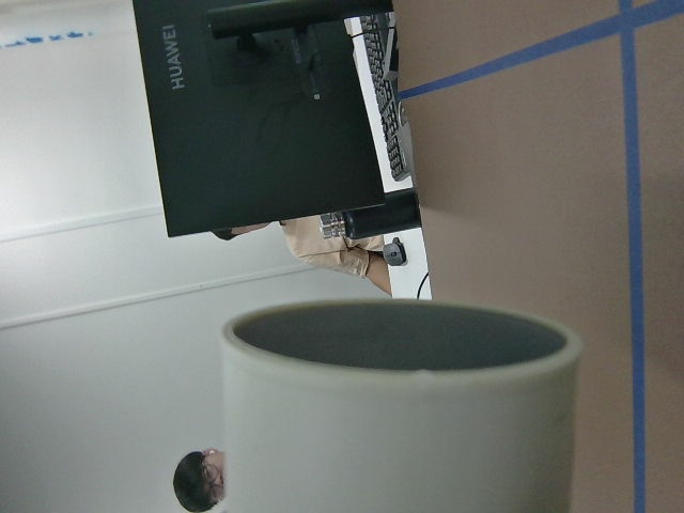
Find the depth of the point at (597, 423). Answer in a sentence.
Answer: In this image, the depth of the point at (597, 423) is roughly 36.5 cm.
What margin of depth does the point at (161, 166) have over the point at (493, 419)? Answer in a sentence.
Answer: The depth of the point at (161, 166) exceeds that of the point at (493, 419) by 61.4 cm.
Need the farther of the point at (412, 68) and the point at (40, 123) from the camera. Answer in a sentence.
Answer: Between the point at (412, 68) and the point at (40, 123), the more distant from the lens is the point at (40, 123).
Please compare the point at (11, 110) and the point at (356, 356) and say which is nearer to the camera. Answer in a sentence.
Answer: Of the two, the point at (11, 110) and the point at (356, 356), the one nearest the camera is the point at (356, 356).
